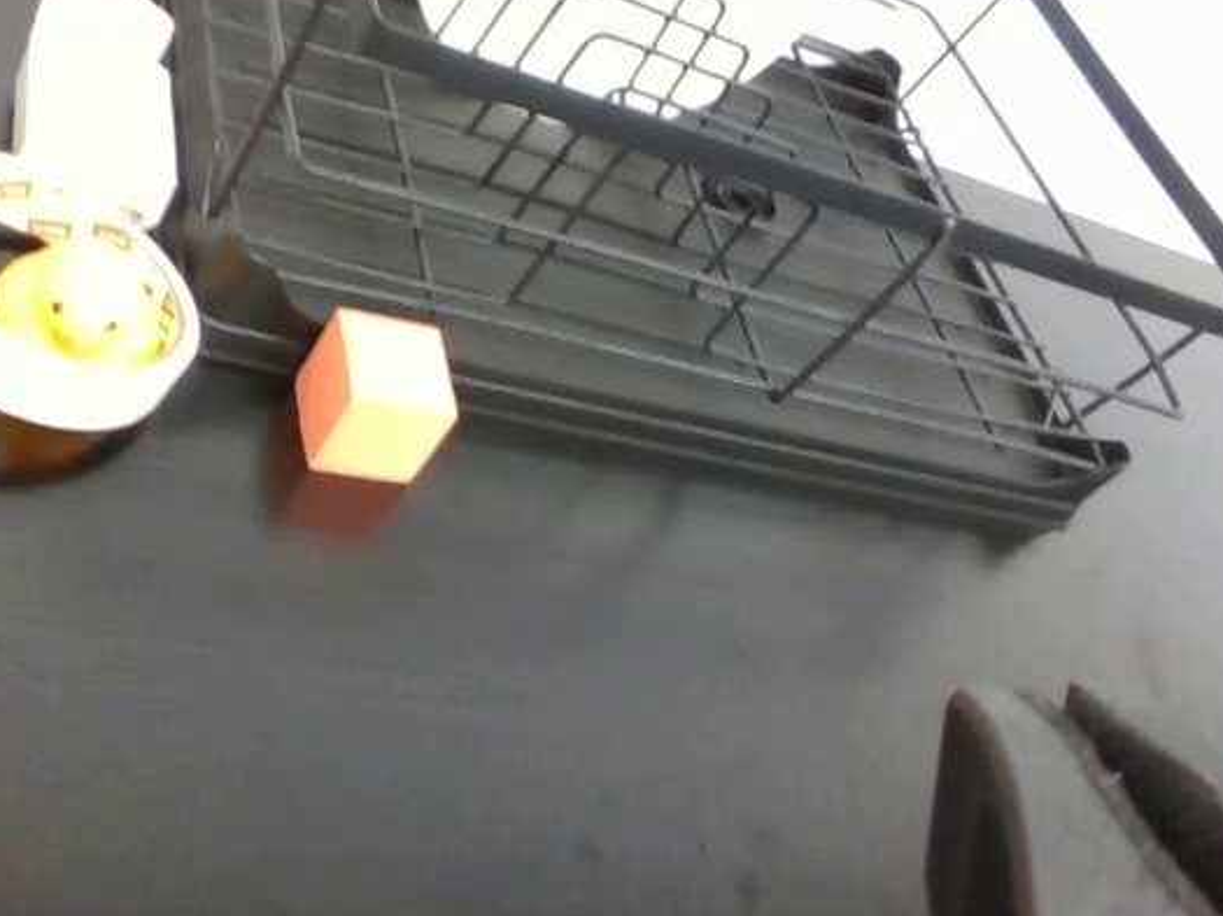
the yellow duck real width (millimeters): 44
farther target (the rack, the yellow duck): rack
